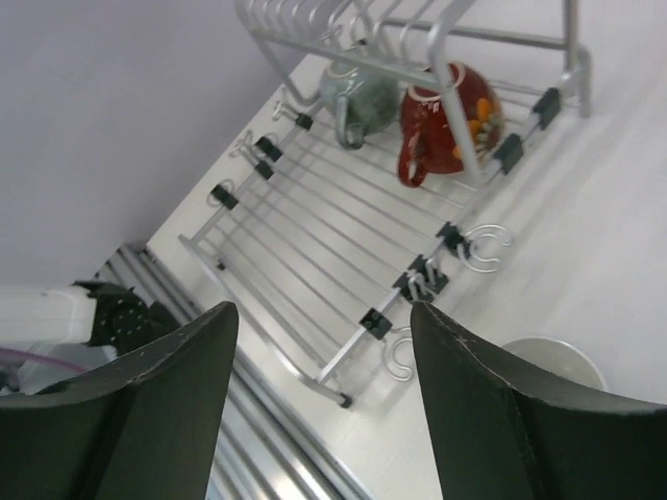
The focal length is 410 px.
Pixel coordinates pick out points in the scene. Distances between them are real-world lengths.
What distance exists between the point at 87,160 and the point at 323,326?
1.653 feet

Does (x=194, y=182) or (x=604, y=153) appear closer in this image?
(x=604, y=153)

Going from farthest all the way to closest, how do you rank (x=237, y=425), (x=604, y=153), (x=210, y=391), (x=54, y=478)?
(x=237, y=425) → (x=604, y=153) → (x=210, y=391) → (x=54, y=478)

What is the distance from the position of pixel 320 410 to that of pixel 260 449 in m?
0.082

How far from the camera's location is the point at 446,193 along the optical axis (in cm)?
48.7

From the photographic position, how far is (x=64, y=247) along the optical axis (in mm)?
705

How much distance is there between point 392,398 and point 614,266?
239 millimetres

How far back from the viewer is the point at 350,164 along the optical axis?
0.585m

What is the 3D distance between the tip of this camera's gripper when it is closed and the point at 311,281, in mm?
370

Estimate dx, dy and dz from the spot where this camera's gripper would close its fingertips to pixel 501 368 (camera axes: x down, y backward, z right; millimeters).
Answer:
(4, 62, 40)

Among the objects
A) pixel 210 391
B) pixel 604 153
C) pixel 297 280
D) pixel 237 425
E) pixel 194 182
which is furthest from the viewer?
pixel 194 182

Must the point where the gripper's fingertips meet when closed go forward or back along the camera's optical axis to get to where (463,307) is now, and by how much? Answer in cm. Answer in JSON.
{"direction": "forward", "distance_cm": 26.4}

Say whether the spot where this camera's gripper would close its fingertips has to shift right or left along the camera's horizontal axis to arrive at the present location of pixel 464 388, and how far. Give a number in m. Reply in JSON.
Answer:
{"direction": "right", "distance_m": 0.034}

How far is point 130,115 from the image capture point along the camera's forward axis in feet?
2.247

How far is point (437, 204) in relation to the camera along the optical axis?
48.5 cm

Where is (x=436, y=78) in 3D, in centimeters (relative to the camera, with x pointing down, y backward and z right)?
(-12.1, -28.1, 7.1)

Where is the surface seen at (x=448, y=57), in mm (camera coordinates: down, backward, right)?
(-287, -593, 169)

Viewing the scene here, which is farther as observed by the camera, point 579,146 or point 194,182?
point 194,182

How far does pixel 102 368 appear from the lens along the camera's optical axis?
0.083 meters

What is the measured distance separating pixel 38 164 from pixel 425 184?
592mm

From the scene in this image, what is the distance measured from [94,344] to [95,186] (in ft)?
1.165

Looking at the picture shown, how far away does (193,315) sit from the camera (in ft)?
1.940

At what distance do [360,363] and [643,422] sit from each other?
0.406 metres

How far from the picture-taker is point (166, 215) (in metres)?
0.799

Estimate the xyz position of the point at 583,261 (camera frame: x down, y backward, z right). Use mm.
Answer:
(8, -379, 234)

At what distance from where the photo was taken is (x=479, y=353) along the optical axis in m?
0.095

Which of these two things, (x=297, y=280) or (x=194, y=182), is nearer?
(x=297, y=280)
